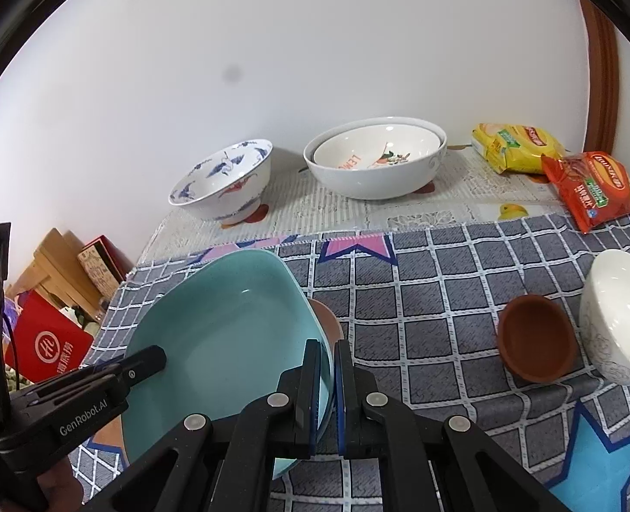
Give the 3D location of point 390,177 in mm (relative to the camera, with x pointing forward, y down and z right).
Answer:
(273, -87, 80)

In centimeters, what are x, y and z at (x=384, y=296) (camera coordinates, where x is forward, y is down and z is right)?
(23.3, 3.6, 6.3)

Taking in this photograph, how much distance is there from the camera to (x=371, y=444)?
0.058 metres

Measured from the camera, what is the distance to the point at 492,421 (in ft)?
0.406

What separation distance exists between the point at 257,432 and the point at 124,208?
69.7 centimetres

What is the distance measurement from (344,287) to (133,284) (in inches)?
13.82

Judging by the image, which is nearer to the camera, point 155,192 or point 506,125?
point 506,125

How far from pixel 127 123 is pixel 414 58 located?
55.0 cm

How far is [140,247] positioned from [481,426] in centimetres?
79.5

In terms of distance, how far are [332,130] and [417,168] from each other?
18.9 cm

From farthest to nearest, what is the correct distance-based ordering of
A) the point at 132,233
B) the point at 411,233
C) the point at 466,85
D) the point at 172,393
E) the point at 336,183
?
the point at 132,233, the point at 466,85, the point at 336,183, the point at 411,233, the point at 172,393

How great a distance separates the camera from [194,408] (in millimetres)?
141

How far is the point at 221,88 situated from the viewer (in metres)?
0.377

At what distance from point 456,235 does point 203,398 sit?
0.893ft

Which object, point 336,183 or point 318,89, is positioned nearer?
point 336,183

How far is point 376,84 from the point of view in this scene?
0.363 m

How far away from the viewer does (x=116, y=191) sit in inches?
20.04

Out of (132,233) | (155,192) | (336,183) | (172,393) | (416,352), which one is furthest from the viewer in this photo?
(132,233)

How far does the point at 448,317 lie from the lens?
0.649 feet

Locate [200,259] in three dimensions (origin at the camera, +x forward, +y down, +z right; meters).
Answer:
(0.333, 0.002, -0.152)

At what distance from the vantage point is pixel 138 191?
514 millimetres

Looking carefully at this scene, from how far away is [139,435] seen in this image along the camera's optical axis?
110mm

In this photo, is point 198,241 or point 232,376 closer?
point 232,376
